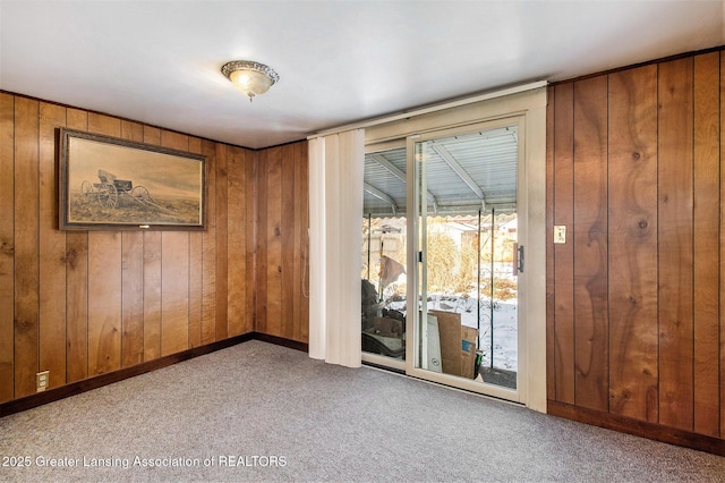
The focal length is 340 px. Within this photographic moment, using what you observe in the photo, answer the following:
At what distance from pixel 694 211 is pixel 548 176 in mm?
805

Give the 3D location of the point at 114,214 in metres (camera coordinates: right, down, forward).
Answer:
(-2.17, -0.23, 3.00)

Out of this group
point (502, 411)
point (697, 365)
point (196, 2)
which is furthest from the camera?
point (502, 411)

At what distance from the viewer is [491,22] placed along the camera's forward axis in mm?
1705

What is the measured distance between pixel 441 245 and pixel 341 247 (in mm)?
942

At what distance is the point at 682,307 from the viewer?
80.0 inches

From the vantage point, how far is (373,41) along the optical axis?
1.86m

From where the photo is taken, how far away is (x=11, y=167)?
249 cm

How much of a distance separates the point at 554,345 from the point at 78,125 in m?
4.07

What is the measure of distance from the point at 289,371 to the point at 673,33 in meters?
3.57

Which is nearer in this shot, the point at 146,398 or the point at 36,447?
the point at 36,447

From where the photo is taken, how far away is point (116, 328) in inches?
119

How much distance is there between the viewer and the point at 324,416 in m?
2.39

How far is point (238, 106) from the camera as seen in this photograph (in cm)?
279

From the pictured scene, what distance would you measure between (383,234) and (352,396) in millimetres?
1481

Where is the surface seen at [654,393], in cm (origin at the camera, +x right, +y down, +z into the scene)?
(179, 94, 210)

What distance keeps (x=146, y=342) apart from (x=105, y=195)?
1.39 meters

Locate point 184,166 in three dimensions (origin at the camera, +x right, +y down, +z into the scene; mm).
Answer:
(-1822, -769, 3492)

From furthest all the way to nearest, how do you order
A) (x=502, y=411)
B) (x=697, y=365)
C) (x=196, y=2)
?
(x=502, y=411), (x=697, y=365), (x=196, y=2)

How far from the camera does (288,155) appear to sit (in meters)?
3.97

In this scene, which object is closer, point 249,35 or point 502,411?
point 249,35

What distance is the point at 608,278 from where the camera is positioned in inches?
87.9

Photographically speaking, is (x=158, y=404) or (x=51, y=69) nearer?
(x=51, y=69)
